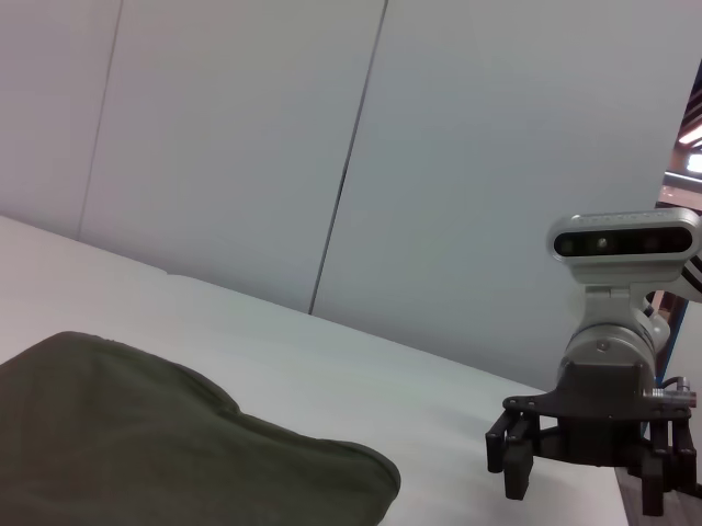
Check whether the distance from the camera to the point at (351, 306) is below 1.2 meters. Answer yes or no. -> yes
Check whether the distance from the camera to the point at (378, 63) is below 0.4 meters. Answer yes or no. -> no
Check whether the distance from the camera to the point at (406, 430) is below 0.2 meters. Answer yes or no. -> no
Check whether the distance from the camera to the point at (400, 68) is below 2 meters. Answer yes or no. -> yes
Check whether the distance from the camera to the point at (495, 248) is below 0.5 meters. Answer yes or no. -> no
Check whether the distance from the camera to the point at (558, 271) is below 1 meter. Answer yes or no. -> yes
